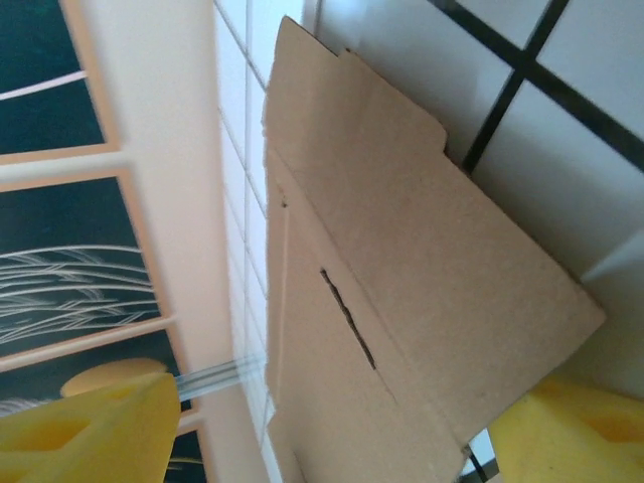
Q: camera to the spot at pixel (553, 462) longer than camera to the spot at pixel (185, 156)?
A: no
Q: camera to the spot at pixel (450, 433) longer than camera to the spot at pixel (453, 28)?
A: yes
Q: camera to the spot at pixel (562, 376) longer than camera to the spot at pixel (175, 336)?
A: no
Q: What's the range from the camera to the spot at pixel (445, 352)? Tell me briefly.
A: 10.9cm from the camera.
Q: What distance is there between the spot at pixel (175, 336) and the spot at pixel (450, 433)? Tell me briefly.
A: They're about 68.6cm apart.
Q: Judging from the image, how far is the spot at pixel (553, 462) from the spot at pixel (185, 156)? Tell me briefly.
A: Straight line: 43.8cm.
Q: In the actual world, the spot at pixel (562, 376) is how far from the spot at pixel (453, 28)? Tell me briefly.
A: Straight line: 8.6cm.
